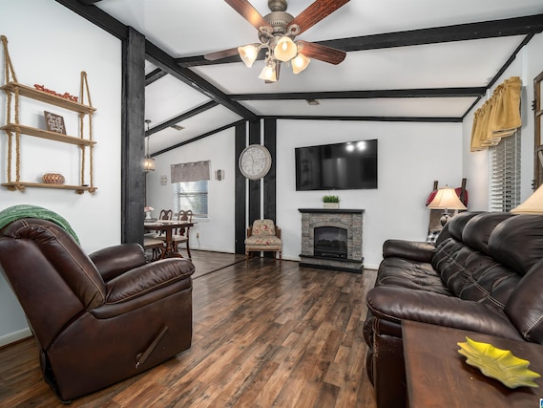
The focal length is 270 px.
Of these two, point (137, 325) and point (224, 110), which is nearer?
point (137, 325)

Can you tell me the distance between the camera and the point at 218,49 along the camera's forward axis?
9.92 feet

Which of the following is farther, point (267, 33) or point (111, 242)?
point (111, 242)

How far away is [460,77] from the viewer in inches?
121

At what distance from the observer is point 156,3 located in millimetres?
2301

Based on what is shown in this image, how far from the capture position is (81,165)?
2365mm

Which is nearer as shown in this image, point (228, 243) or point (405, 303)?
point (405, 303)

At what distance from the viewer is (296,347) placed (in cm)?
202

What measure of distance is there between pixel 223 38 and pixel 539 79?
2.71 metres

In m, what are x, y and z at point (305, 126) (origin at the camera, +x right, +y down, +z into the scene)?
(0.63, -1.45, 5.16)

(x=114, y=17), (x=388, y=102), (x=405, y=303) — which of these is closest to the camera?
(x=405, y=303)

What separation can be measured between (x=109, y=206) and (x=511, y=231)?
3.03 meters

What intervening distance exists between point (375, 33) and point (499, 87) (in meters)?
1.21

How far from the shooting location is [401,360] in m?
1.20

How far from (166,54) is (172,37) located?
37 centimetres

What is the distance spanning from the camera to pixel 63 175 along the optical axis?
7.35 ft

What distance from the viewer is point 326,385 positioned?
1608 mm

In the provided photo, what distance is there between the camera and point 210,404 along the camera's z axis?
1.42m

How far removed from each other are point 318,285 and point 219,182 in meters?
3.36

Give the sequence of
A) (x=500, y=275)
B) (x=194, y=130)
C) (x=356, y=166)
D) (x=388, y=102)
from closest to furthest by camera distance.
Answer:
(x=500, y=275)
(x=388, y=102)
(x=356, y=166)
(x=194, y=130)

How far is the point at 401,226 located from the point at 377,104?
6.32ft

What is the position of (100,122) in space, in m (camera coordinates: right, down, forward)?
(-1.62, -0.77, 2.51)

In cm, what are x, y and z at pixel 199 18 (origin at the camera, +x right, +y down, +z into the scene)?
(-66, -169, 246)
